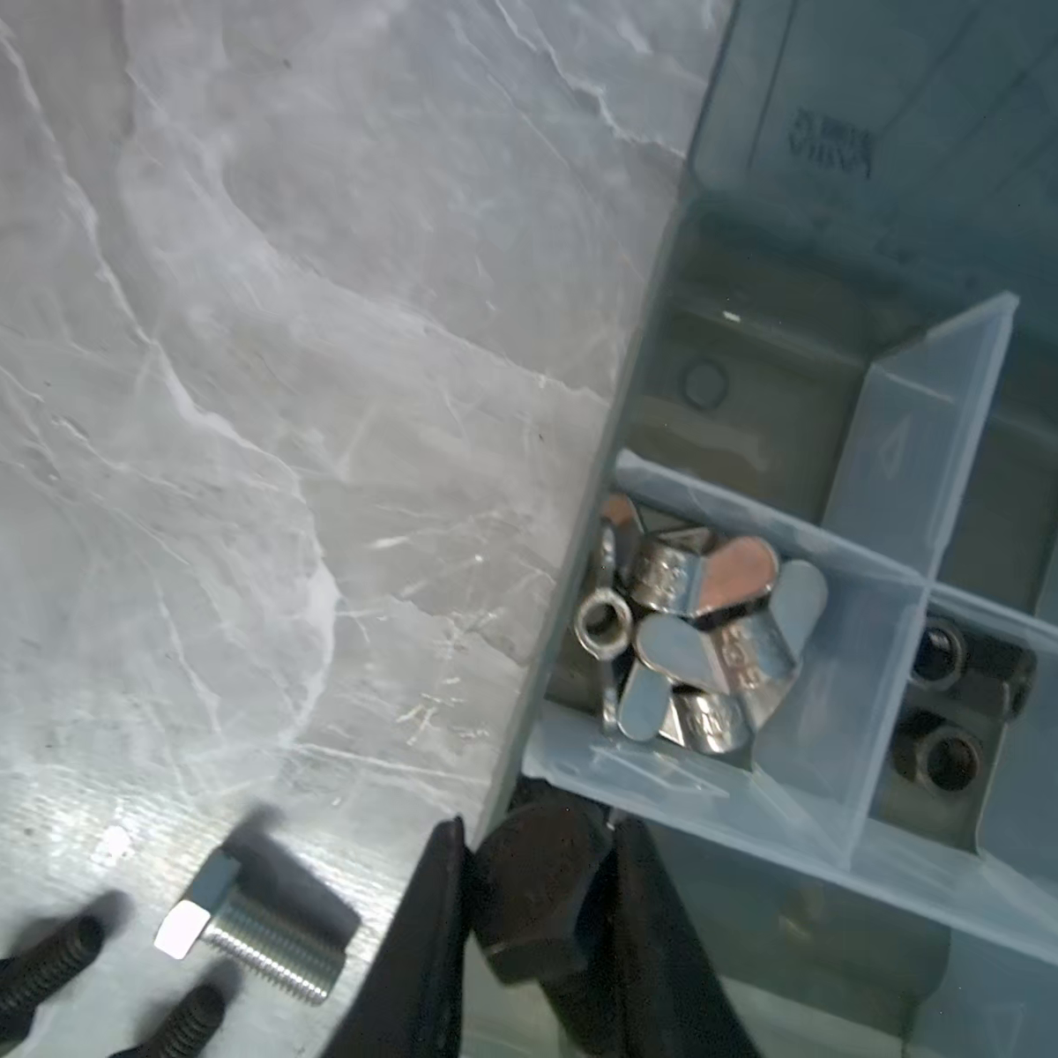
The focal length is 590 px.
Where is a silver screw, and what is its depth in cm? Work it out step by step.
Location: (216, 912)
Edge pixels: (183, 894), (328, 995)
Apparent span = sqrt((328 - 183)^2 + (995 - 894)^2) = 177 px
Physical span: about 4.9 cm
Depth = focal length * physical span / apparent span = 590 * 4.9 / 177 = 16.3 cm
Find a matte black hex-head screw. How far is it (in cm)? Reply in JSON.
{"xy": [192, 1023], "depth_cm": 17.0}
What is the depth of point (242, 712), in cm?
18.3
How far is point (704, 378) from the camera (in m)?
0.185
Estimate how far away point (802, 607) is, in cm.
16.0
